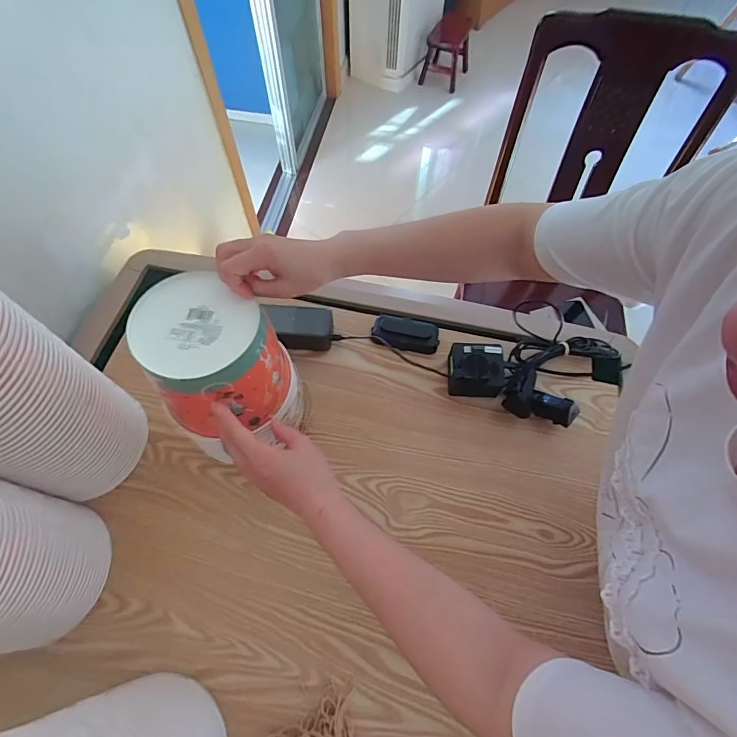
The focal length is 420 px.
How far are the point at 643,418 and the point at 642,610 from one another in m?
0.13

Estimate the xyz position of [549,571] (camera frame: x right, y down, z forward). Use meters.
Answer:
(0.235, 0.264, 0.552)

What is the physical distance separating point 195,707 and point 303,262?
48.3cm

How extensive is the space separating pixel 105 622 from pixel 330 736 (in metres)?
0.29

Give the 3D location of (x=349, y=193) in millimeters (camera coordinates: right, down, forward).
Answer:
(-94, -851, 2065)

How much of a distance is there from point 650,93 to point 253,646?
4.024 feet

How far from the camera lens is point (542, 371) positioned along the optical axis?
2.207 ft

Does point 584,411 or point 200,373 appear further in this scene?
point 584,411

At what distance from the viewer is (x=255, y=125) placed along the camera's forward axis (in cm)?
208.7

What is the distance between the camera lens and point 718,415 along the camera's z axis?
26.3 centimetres

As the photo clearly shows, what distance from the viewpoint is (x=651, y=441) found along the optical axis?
0.31 m

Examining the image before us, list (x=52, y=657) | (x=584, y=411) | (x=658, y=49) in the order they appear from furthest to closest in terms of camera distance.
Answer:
(x=658, y=49)
(x=584, y=411)
(x=52, y=657)

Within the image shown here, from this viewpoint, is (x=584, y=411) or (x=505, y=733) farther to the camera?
(x=584, y=411)

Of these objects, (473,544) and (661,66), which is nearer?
(473,544)

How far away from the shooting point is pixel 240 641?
1.652 feet

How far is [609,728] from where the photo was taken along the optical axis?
0.23m

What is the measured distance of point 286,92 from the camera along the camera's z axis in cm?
187.7

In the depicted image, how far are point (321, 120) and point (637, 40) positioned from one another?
65.09 inches

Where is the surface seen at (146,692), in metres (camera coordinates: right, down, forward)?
(-0.232, 0.338, 0.443)

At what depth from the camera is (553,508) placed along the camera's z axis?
0.59 meters

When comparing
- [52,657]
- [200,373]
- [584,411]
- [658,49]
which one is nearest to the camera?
[200,373]

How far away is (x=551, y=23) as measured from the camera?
82.2 centimetres

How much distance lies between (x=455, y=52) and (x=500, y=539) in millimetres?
2618
